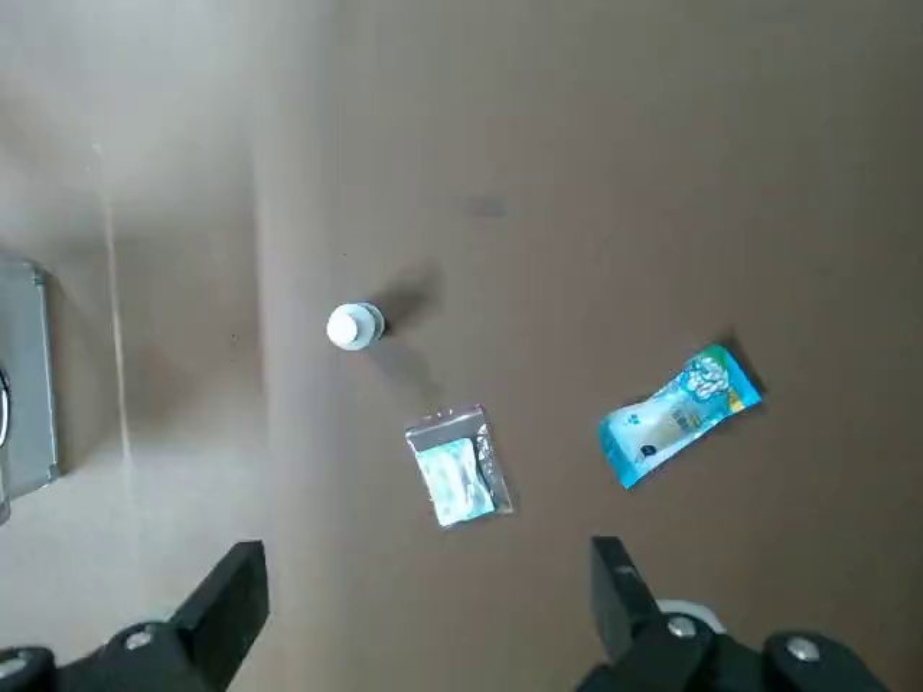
Q: Give the horizontal offset in the image from the fingertips to the small white bottle at [354, 326]. Tell me briefly.
A: From here, 9.5 centimetres to the left.
Q: How far is the small white bottle at [354, 326] in front of your fingers, counting only the direction they point? Tell me briefly.
A: I'd say 37.3 centimetres.
